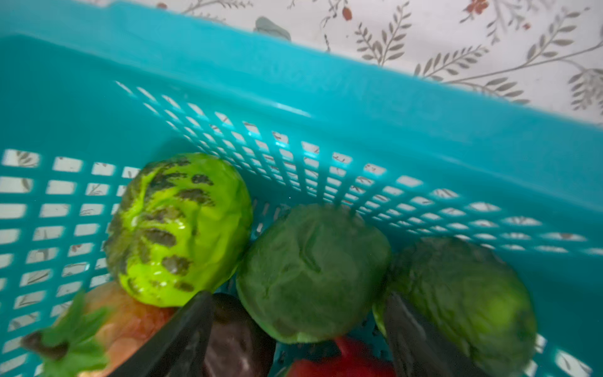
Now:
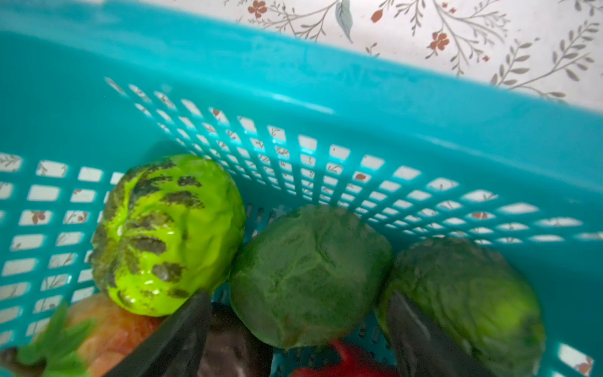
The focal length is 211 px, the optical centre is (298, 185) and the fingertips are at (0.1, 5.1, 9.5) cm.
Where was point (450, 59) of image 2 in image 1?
[486, 25]
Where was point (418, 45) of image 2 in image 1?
[451, 8]
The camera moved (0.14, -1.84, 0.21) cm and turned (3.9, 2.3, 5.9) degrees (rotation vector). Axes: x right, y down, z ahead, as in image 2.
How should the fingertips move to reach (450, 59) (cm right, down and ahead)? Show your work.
Same point in image 1: (486, 25)
Lens distortion: small
With the camera's turn undone = (486, 25) rotated by (-3.9, -2.3, -5.9) degrees = (448, 35)
Parallax in y = 35 - 59 = -24 px
Pixels from centre = 35 - 185 = -150 px
Depth = (focal length * move down - pixels from centre * move ahead) / parallax = (211 * (-1.84) - (-150) * 0.21) / (-24) = (-388.24 - (-31.5)) / (-24) = -356.74 / (-24) = 14.9 cm
Right of the camera ≈ 10.8 cm
Down from the camera ≈ -8.3 cm
From the fingertips = (right, down, depth) - fingertips = (10.8, -8.3, 14.9) - (0.1, 5.1, 9.5) = (10.7, -13.4, 5.4) cm
Would closing now pinch that exact spot? no
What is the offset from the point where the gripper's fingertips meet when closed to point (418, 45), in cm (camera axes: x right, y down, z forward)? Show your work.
Same point in image 1: (451, 8)
Lens distortion: small
With the camera's turn undone = (451, 8) rotated by (-3.9, -2.3, -5.9) degrees = (414, 22)
Parallax in y = 22 - 45 = -23 px
Pixels from centre = 22 - 185 = -163 px
Depth = (focal length * move down - pixels from centre * move ahead) / parallax = (211 * (-1.84) - (-163) * 0.21) / (-23) = (-388.24 - (-34.23)) / (-23) = -354.01 / (-23) = 15.4 cm
Right of the camera ≈ 8.7 cm
Down from the camera ≈ -9.5 cm
From the fingertips = (right, down, depth) - fingertips = (8.7, -9.5, 15.4) - (0.1, 5.1, 9.5) = (8.6, -14.6, 5.9) cm
Would closing now pinch that exact spot? no
